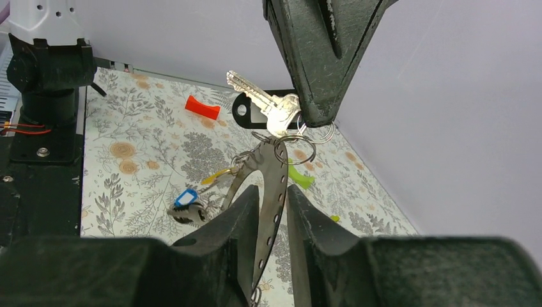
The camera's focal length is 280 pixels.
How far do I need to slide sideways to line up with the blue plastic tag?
About 5.6 inches left, I think.

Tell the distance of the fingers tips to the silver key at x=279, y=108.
Estimated at 1.7 inches.

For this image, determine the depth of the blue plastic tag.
17.6 inches or so.

